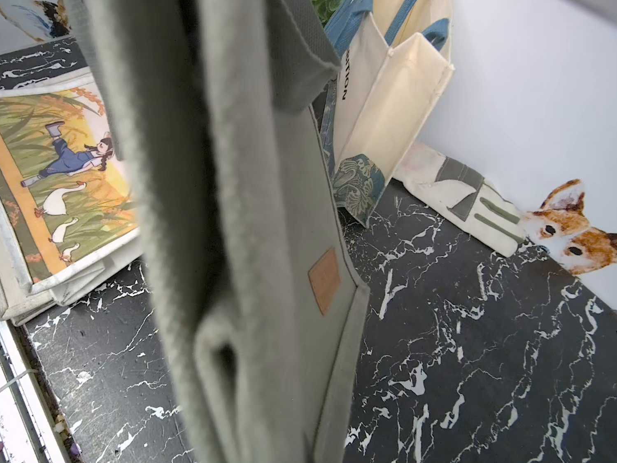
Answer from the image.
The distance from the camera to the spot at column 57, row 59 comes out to 0.47 m.
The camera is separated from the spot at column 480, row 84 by 0.52 m.
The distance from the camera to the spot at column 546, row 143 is 0.51 m.
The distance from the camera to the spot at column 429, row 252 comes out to 0.49 m.
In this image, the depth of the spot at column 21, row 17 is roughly 0.48 m.
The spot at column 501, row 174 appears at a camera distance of 0.57 m.
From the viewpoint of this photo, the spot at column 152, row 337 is 0.31 m away.
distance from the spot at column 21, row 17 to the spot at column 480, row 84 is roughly 0.88 m
